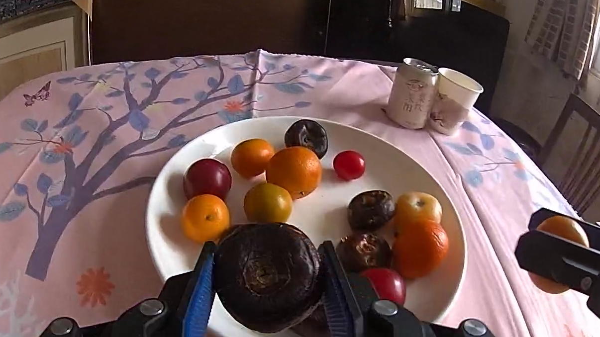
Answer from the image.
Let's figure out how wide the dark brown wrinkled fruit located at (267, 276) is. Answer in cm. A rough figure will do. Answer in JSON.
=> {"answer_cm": 4}
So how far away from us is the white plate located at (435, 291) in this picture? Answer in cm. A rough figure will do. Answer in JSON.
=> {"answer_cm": 19}
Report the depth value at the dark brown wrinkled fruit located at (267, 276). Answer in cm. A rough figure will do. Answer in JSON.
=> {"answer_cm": 10}
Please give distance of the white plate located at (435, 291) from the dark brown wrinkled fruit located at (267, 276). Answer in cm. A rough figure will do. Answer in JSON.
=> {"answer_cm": 15}
